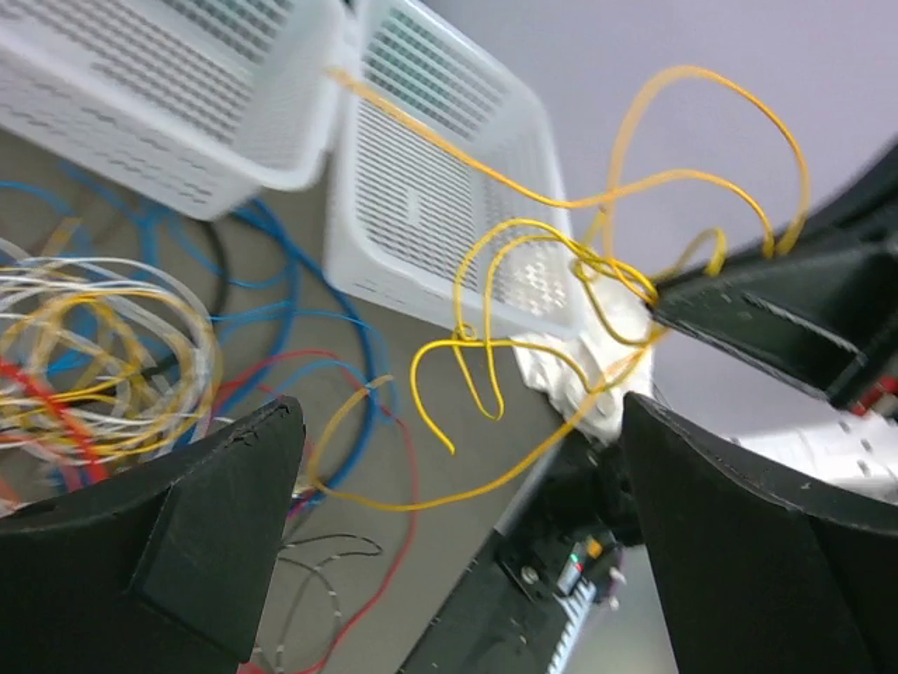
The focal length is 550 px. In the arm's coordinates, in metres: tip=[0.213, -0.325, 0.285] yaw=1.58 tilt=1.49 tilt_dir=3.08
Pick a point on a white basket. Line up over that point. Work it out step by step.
White basket: pixel (201, 104)
Spot straight below the gripper: (177, 564)
Error right in the picture ≈ -0.086 m (measured in the arm's xy plane; from this camera angle, the point appears right of the landing spot)
Error up in the picture ≈ 0.345 m
Picture right, in the arm's axes = (cos(yaw), sin(yaw)) = (cos(1.58), sin(1.58)) = (-0.009, 1.000)
Picture up, in the arm's axes = (-sin(yaw), cos(yaw)) = (-1.000, -0.009)
Move = error right · picture right + error up · picture up = -0.086 · (-0.009, 1.000) + 0.345 · (-1.000, -0.009) = (-0.344, -0.089) m
Target = tip + move = (0.213, -0.325) + (-0.344, -0.089) = (-0.131, -0.414) m
Length of the move = √((-0.344)² + (-0.089)²) = 0.355 m
Lined up already (within 0.02 m)? 0.355 ≥ 0.02, so no
